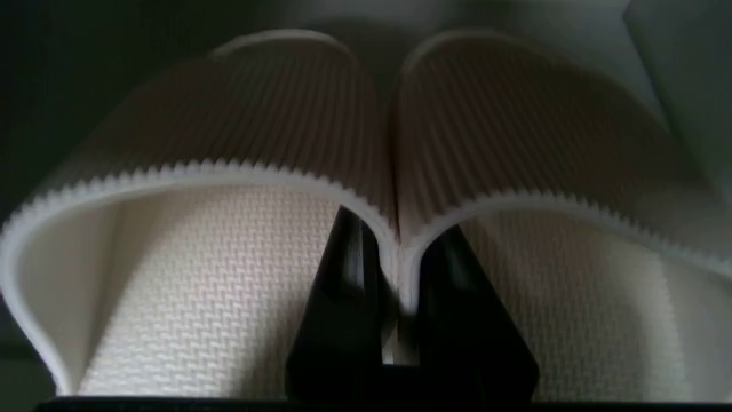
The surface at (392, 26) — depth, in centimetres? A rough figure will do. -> approx. 26 centimetres
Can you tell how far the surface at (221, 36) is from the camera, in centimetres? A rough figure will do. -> approx. 26 centimetres
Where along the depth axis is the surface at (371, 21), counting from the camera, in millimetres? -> approx. 256 millimetres
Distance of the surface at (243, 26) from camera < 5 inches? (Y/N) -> N
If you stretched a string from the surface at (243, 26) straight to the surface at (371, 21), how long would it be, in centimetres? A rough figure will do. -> approx. 9 centimetres
